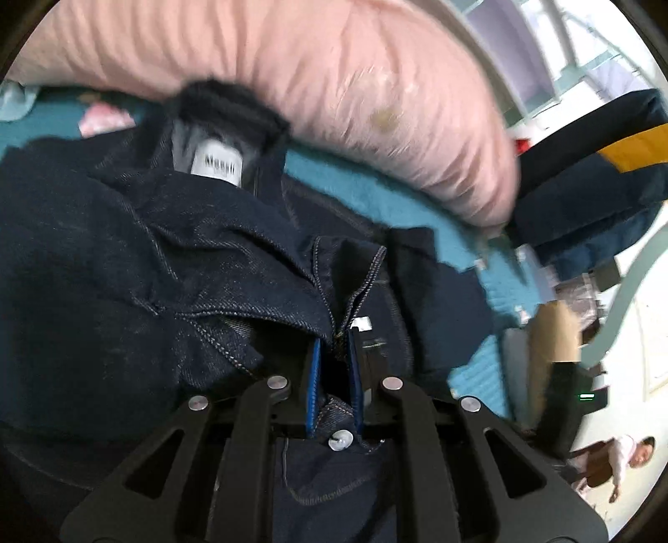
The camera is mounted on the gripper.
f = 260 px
- what's the real distance the point at (316,186) to the pink pillow at (334,84)
Use cm. Round it.
- Close to 12 cm.
- Is the pink pillow at (334,84) nearer the camera than the point at (120,321) is? Answer yes or no.
- no
- how far away is the point at (193,296) from the camera in this shot
Use cm. Round it.
- Depth: 11 cm.
- Could you work out the distance between the point at (387,149) and the point at (450,157), in cm? Round it.
- I get 10 cm.
- Give me the range from the camera to the point at (392,319). Use cm. Round it.
- Around 26 cm.
